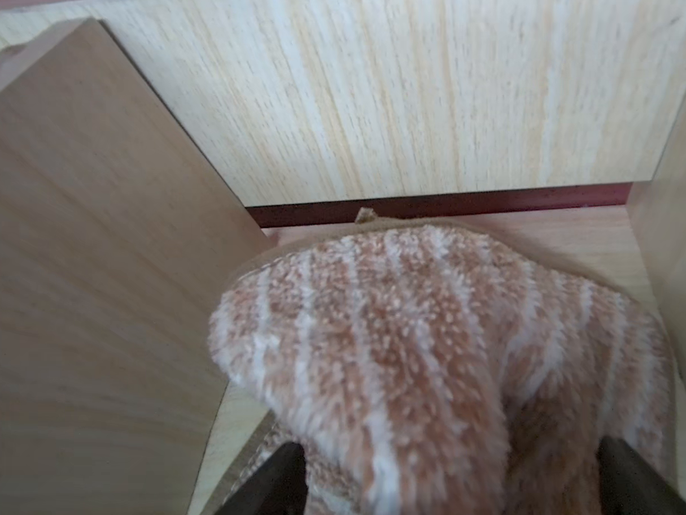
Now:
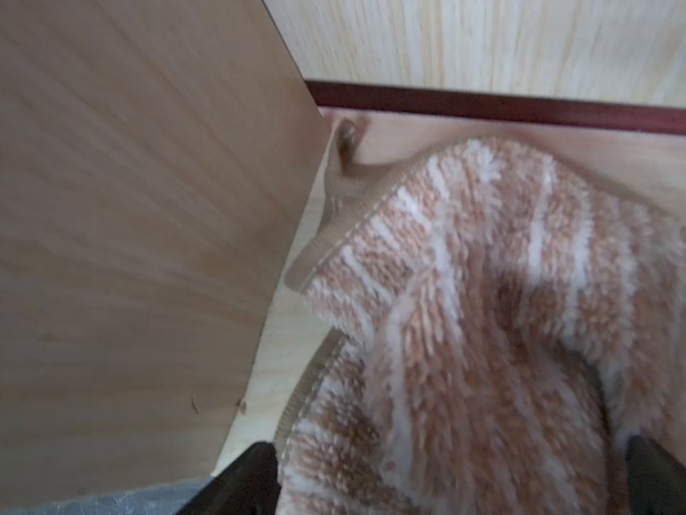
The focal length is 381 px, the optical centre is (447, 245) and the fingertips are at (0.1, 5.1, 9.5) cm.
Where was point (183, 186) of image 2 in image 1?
[119, 314]
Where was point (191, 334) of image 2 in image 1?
[122, 459]
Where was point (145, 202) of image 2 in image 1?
[79, 332]
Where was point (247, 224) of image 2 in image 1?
[186, 341]
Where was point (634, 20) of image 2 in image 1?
[499, 127]
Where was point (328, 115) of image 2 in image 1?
[273, 234]
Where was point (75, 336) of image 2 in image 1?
out of view
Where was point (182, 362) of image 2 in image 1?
[111, 490]
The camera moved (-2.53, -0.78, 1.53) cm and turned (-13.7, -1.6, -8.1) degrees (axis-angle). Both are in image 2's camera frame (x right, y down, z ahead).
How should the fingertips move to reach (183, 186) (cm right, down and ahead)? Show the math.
Match in image 1: (119, 314)
Lens distortion: small
With the camera's turn undone = (119, 314) rotated by (13.7, 1.6, 8.1) degrees = (137, 177)
Shift in x = 137 - 183 = -46 px
Pixels from centre = 137 - 447 = -310 px
Depth = (focal length × move right - pixels from centre × move ahead) / shift = (381 × (-2.53) - (-310) × 1.53) / (-46) = (-963.93 - (-474.3)) / (-46) = -489.63 / (-46) = 10.6 cm
Right of the camera ≈ -7.3 cm
Down from the camera ≈ -1.5 cm
Offset = (right, down, depth) - fingertips = (-7.3, -1.5, 10.6) - (0.1, 5.1, 9.5) = (-7.4, -6.6, 1.1) cm
If I closed now, would that point be between the fingertips? no
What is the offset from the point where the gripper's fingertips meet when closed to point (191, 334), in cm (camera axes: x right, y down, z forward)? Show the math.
Match in image 1: (122, 459)
Lens distortion: small
With the camera's turn undone = (122, 459) rotated by (13.7, 1.6, 8.1) degrees = (147, 308)
Shift in x = 147 - 191 = -44 px
Pixels from centre = 147 - 447 = -300 px
Depth = (focal length × move right - pixels from centre × move ahead) / shift = (381 × (-2.53) - (-300) × 1.53) / (-44) = (-963.93 - (-459)) / (-44) = -504.93 / (-44) = 11.5 cm
Right of the camera ≈ -7.8 cm
Down from the camera ≈ 2.5 cm
Offset = (right, down, depth) - fingertips = (-7.8, 2.5, 11.5) - (0.1, 5.1, 9.5) = (-7.9, -2.6, 2.0) cm
If I closed now, would that point be between the fingertips? no
